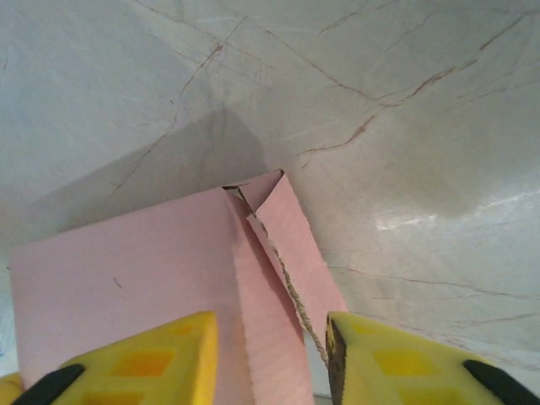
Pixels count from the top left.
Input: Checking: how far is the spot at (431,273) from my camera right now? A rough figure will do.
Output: 117 millimetres
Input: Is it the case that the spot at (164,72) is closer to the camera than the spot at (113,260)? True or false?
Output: true
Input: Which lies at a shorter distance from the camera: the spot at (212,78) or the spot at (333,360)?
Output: the spot at (333,360)
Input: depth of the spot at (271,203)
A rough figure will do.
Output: 116 millimetres
